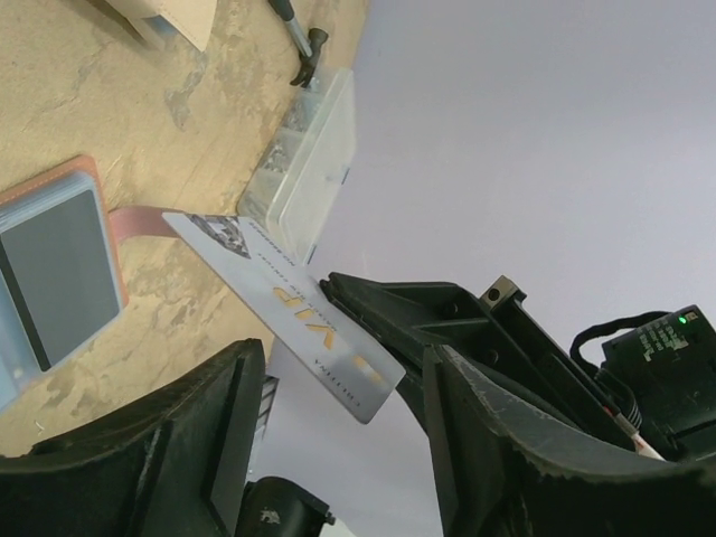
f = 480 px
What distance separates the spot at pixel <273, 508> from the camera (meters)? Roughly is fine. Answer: 0.41
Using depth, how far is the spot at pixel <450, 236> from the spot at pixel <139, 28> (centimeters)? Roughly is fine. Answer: 50
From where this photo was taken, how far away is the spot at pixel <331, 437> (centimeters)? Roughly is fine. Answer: 72
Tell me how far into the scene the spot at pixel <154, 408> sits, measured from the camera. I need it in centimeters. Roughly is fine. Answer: 9
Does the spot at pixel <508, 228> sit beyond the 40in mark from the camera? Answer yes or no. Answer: No
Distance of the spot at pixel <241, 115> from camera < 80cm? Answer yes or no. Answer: Yes
